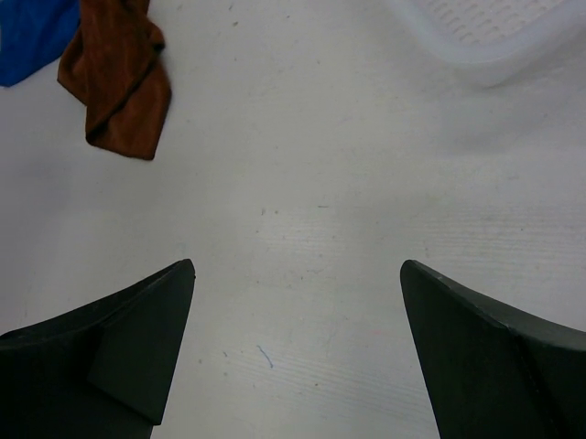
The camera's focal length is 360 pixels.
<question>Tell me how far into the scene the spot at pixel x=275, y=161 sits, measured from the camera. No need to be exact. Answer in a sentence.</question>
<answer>In camera coordinates, the spot at pixel x=275, y=161 has a depth of 36 centimetres.</answer>
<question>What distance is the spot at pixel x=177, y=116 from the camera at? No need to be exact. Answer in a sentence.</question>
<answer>From the viewpoint of this photo, the spot at pixel x=177, y=116 is 43 centimetres away.</answer>
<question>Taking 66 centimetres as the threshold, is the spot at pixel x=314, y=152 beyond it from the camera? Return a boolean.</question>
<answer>False</answer>
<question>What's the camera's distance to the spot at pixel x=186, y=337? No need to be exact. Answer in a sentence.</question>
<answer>The depth of the spot at pixel x=186, y=337 is 37 centimetres.</answer>
